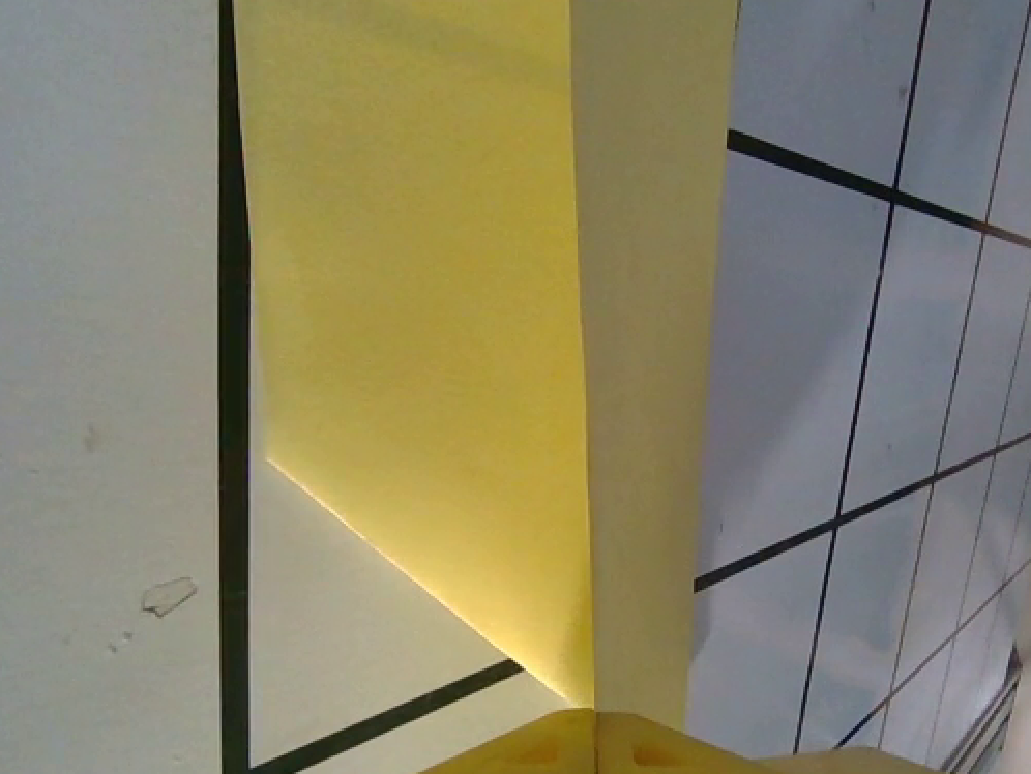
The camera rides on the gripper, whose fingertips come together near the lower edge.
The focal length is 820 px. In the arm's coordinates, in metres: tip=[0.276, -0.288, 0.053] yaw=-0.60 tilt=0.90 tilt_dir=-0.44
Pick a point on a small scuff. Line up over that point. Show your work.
Small scuff: at (170, 594)
Going straight down, the gripper lands at: (353, 627)
Gap right in the image ≈ -0.024 m
Gap up in the image ≈ 0.016 m
Image right, in the arm's axes = (cos(yaw), sin(yaw)) = (cos(-0.60), sin(-0.60)) = (0.825, -0.565)
Image up, in the arm's axes = (-sin(yaw), cos(yaw)) = (0.565, 0.825)
Move = gap right × image right + gap up × image up = -0.024 × (0.825, -0.565) + 0.016 × (0.565, 0.825) = (-0.011, 0.027) m
Goal = tip + move = (0.276, -0.288) + (-0.011, 0.027) = (0.265, -0.261) m
Distance to move = √((-0.011)² + 0.027²) = 0.029 m
Lined up before moving (within 0.02 m)? 0.029 ≥ 0.02, so no
